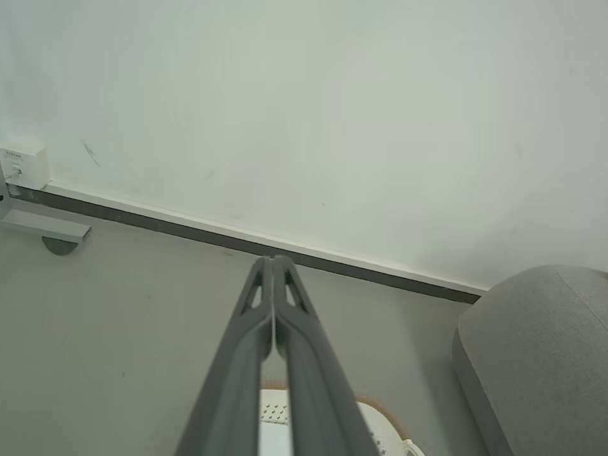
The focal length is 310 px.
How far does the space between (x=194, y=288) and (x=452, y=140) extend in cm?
58.0

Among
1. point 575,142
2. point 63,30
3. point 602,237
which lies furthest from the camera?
point 602,237

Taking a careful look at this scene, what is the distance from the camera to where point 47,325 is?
0.449m

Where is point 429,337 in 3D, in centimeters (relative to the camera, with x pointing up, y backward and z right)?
(-24.7, -74.0, 27.8)

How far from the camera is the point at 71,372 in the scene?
0.418 m

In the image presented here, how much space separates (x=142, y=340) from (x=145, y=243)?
0.230 metres

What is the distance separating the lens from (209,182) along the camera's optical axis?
2.055ft

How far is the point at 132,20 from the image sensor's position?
17.23 inches

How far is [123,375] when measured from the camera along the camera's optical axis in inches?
17.45

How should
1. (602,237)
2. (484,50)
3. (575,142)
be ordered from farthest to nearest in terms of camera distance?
(602,237) > (575,142) > (484,50)

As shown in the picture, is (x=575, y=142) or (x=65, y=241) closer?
(x=65, y=241)

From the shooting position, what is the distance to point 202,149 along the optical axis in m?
0.582

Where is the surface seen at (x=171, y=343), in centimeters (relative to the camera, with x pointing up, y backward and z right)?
(-19.8, -50.9, -22.7)

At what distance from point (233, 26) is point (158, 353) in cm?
54.2

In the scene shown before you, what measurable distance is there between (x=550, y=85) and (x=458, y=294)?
0.536 metres

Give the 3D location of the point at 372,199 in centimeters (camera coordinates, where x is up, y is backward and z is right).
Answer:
(6.1, -68.9, 14.3)

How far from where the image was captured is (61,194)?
23.29 inches

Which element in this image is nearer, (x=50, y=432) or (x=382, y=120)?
(x=50, y=432)

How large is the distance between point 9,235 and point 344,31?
28.56 inches

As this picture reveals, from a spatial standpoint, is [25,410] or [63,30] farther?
[63,30]

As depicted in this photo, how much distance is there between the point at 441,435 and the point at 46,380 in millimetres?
643

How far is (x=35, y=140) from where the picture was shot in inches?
20.93

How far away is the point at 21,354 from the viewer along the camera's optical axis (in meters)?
0.405
